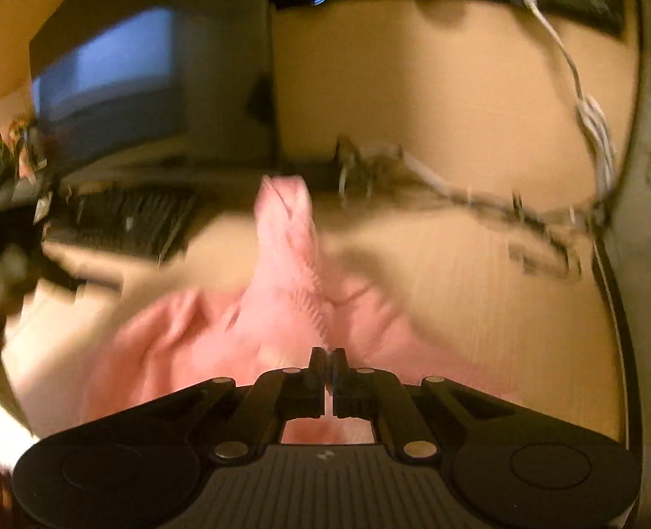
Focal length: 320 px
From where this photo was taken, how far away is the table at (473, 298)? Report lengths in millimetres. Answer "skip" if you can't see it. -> roughly 307 millimeters
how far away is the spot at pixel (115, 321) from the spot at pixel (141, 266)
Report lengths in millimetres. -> roughly 105 millimeters
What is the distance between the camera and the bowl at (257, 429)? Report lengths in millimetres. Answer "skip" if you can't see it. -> skip
